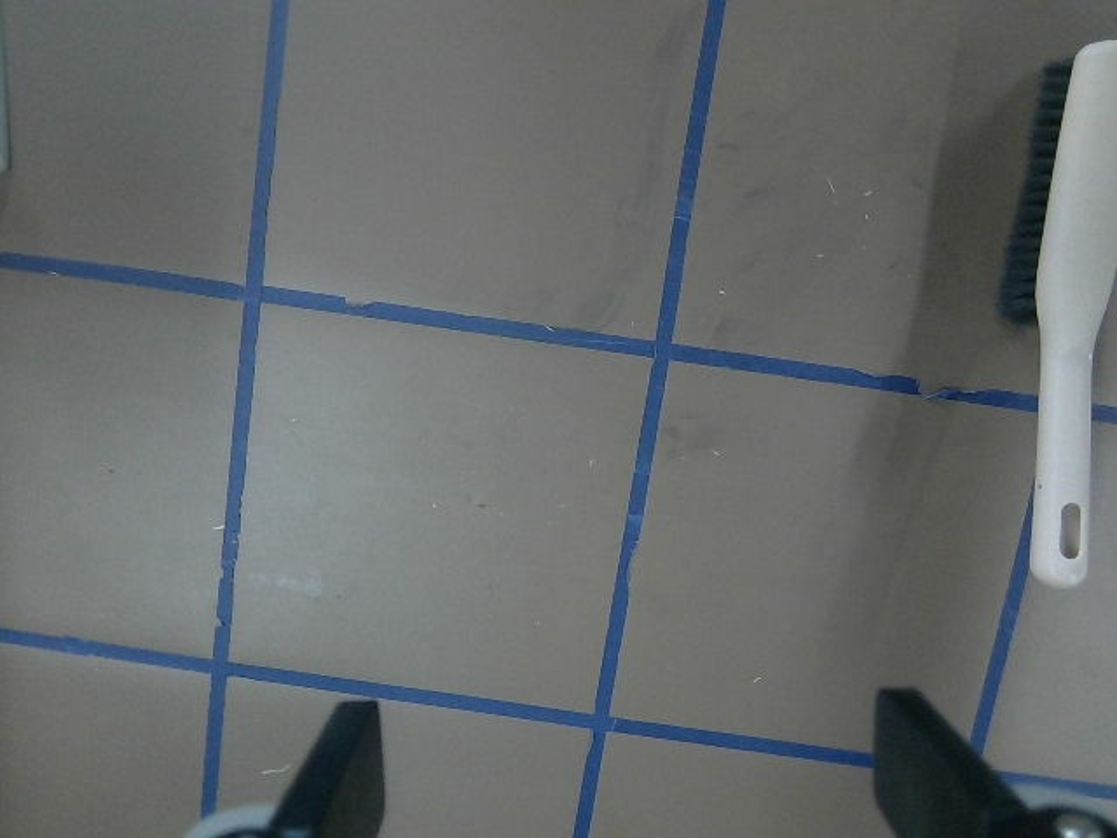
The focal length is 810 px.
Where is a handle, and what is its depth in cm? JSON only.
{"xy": [1060, 507], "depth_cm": 40.3}
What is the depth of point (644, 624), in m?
0.505
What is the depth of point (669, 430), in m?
0.485
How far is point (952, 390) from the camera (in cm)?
47.8
